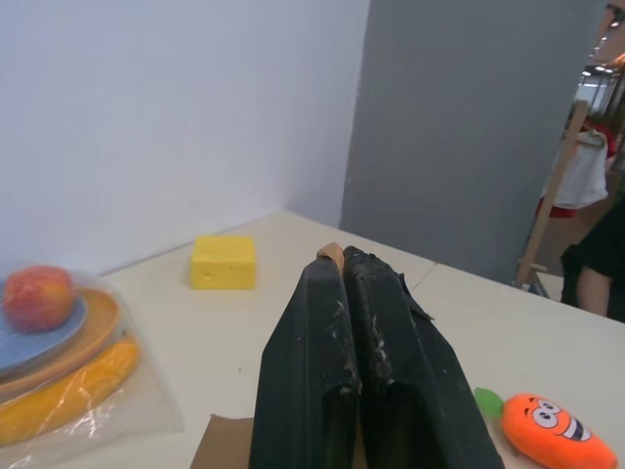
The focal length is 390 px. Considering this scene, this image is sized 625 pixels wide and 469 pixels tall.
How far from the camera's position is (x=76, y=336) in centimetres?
40.3

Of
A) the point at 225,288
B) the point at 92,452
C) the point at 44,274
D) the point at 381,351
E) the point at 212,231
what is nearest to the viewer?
the point at 381,351

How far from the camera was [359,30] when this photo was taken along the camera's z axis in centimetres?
90.7

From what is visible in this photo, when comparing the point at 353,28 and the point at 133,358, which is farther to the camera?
the point at 353,28

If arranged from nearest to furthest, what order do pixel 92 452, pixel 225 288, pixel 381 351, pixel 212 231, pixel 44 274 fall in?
pixel 381 351
pixel 92 452
pixel 44 274
pixel 225 288
pixel 212 231

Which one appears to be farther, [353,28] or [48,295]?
[353,28]

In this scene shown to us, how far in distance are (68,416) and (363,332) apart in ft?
1.28

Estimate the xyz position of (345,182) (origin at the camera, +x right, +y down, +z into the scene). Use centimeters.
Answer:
(9.4, -14.9, 108.1)

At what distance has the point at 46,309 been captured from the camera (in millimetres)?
412

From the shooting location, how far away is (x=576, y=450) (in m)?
0.31

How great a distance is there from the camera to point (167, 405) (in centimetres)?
38.0

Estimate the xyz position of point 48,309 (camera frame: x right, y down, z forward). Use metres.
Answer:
(-0.285, 0.080, 0.413)

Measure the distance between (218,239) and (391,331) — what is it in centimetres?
58.4

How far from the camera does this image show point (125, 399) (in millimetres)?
380

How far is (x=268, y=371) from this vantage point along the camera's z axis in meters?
0.07

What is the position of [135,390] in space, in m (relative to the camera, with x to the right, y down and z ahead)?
(-0.180, 0.158, 0.391)

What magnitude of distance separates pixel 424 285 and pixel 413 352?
0.62 metres

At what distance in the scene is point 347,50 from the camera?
89.3 centimetres

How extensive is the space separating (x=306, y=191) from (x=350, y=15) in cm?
41.2

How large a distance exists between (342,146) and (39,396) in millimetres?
829

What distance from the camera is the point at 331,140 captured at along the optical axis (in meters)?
0.96

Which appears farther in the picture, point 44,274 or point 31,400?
point 44,274

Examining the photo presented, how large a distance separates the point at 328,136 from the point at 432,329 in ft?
2.99
